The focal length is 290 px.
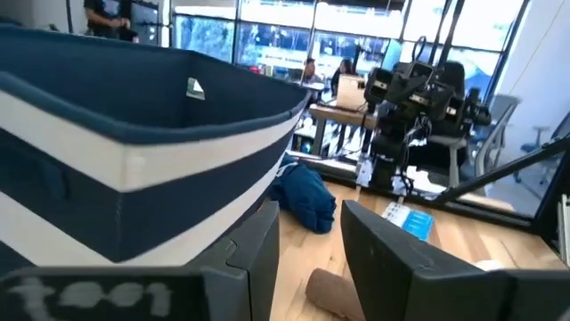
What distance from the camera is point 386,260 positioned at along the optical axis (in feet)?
0.227

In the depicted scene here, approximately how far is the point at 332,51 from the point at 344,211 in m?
4.731

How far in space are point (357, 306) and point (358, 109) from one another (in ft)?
6.394

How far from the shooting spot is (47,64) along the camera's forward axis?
33.6 centimetres

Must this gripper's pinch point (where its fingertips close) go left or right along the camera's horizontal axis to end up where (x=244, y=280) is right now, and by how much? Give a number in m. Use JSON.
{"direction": "left", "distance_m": 0.018}

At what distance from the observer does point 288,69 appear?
4.694 m

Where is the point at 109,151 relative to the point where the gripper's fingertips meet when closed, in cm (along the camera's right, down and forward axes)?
(-10.6, -2.6, 4.5)

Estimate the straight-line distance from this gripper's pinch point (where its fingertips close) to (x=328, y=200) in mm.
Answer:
466

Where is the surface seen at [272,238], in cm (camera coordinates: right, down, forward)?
(-0.4, 2.1, 8.2)

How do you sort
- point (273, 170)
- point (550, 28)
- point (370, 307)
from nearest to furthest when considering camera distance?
point (370, 307), point (273, 170), point (550, 28)

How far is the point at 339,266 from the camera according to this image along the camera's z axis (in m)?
0.462

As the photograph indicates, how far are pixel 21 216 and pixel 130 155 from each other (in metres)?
0.143

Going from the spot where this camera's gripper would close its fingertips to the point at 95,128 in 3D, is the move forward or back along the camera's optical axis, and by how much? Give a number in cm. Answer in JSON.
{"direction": "forward", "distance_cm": 4.2}

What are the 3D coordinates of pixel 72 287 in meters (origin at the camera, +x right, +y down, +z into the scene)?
(-0.027, 0.015, 0.035)

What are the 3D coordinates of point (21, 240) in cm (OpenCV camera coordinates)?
(-21.9, 6.3, 23.6)

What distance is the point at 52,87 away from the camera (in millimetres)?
346

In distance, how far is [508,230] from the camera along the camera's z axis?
26.46 inches

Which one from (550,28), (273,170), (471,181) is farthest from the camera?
(550,28)

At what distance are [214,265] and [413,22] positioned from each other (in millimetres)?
4923

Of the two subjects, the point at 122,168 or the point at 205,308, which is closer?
the point at 205,308

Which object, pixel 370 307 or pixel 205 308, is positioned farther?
pixel 370 307

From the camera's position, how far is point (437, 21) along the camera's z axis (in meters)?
4.031

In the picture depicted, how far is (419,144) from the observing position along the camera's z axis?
0.651 m

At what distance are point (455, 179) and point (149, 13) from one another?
4.996 m

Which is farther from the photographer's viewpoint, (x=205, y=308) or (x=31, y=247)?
(x=31, y=247)

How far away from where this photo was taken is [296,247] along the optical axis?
0.491 m

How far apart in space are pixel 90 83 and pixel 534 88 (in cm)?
485.5
